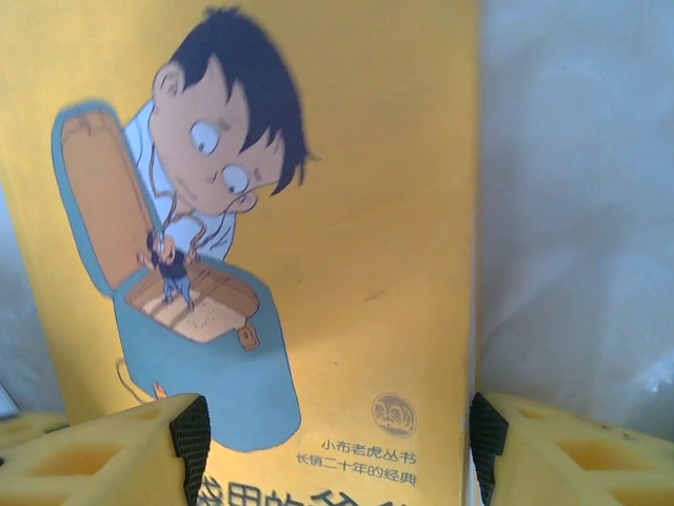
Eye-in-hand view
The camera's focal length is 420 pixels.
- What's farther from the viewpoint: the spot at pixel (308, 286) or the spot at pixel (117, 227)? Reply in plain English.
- The spot at pixel (117, 227), I'd say.
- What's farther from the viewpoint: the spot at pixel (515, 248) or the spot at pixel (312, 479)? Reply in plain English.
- The spot at pixel (312, 479), I'd say.
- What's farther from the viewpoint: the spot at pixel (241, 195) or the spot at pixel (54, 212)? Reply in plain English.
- The spot at pixel (54, 212), I'd say.
